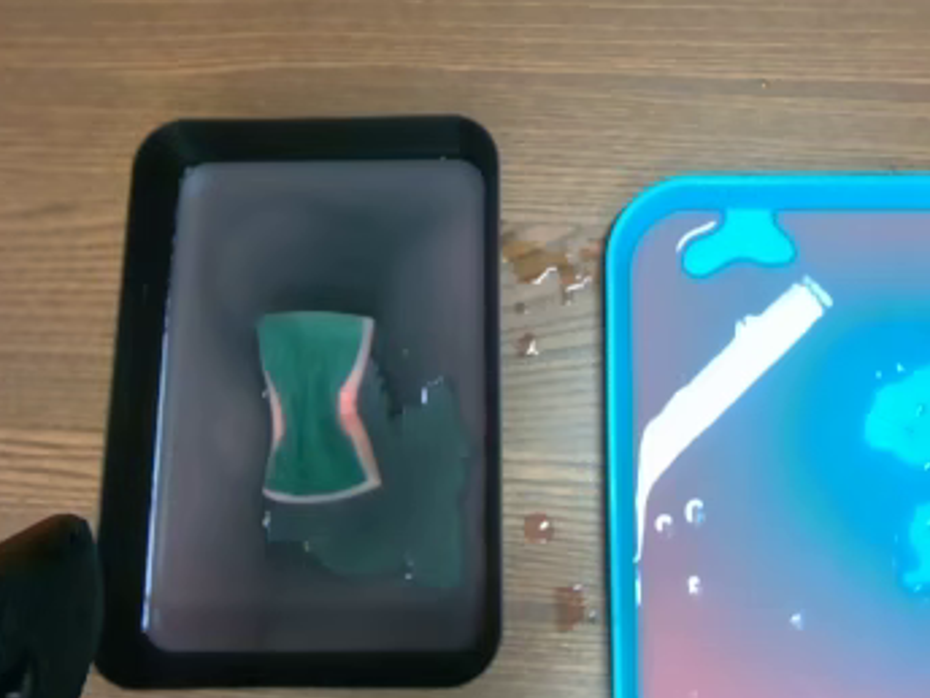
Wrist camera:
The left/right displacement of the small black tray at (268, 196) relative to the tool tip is 14.3 cm left.
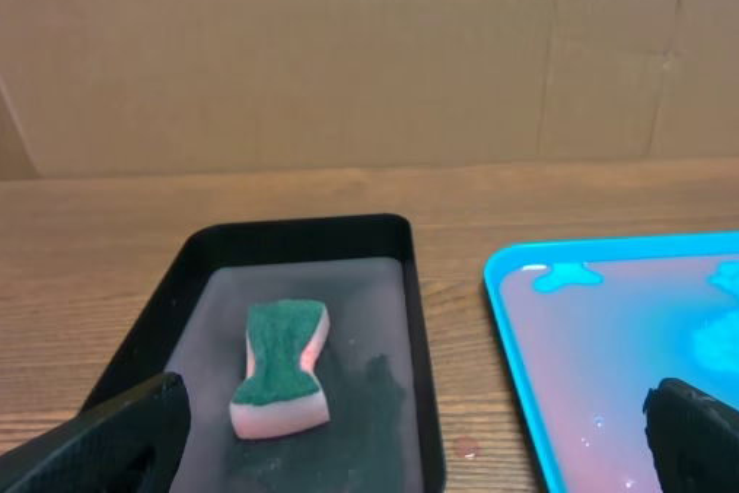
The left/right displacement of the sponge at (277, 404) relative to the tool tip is 8.0 cm left.
